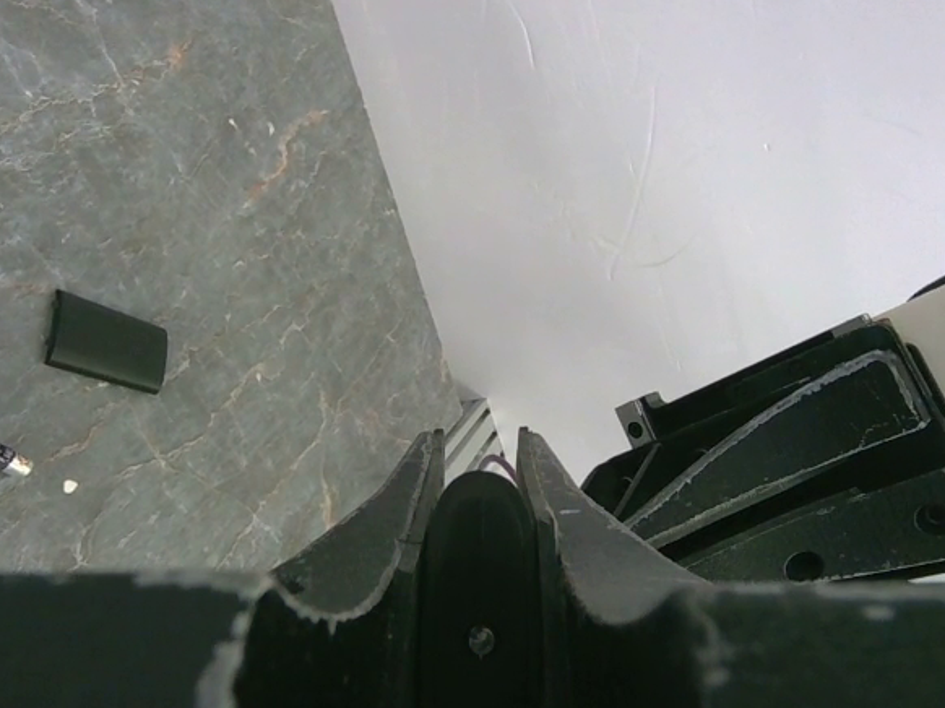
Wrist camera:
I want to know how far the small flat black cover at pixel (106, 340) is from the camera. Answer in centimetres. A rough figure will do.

36 centimetres

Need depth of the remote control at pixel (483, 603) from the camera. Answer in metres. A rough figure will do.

0.09 metres

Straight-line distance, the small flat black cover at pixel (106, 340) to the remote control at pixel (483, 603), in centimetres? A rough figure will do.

34 centimetres

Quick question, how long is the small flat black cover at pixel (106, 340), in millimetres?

65 millimetres

